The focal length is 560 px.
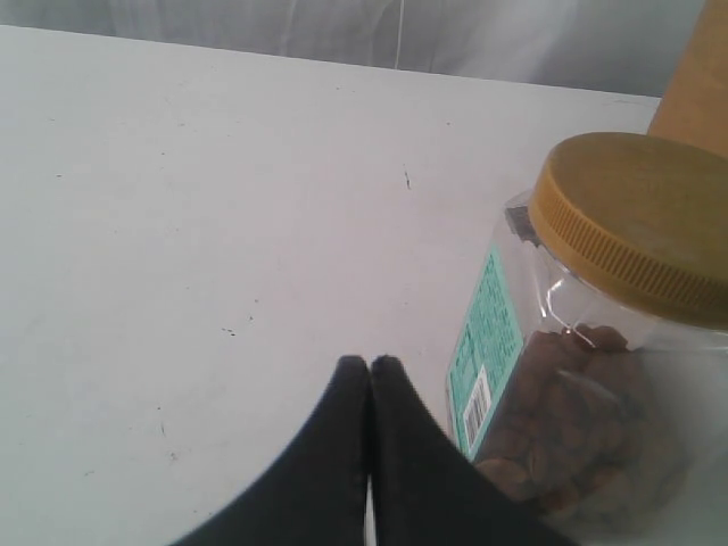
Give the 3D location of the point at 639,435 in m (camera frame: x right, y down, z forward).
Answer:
(0.098, 0.066, 0.200)

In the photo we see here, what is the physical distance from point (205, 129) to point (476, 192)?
0.250 m

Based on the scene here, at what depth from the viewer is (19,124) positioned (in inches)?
18.75

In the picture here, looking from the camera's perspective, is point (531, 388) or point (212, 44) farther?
point (212, 44)

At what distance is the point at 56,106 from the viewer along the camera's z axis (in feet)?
1.670

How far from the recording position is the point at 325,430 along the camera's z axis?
0.280 ft

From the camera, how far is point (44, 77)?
551 mm

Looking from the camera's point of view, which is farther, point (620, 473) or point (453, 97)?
point (453, 97)

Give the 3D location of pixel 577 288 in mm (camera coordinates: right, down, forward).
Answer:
(69, 13, 182)

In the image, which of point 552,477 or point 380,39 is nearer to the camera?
point 552,477

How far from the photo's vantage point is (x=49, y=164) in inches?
17.10

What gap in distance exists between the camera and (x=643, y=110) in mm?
692

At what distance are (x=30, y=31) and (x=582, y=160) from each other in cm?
66.3

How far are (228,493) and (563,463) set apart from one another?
0.471 feet

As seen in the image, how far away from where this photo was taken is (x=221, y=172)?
1.503 feet

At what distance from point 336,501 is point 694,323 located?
0.465ft

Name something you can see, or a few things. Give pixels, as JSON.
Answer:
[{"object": "clear jar", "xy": [580, 377]}]

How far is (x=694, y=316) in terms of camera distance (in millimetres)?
165
